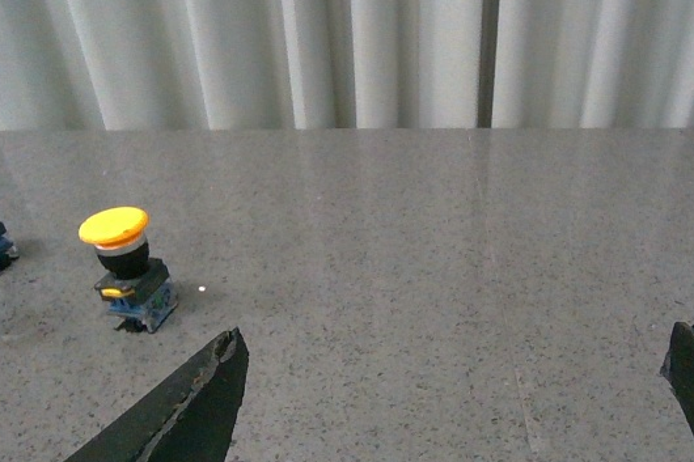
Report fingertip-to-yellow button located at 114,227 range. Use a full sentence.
Right now, the yellow button located at 114,227 is 280 mm from the gripper tips.

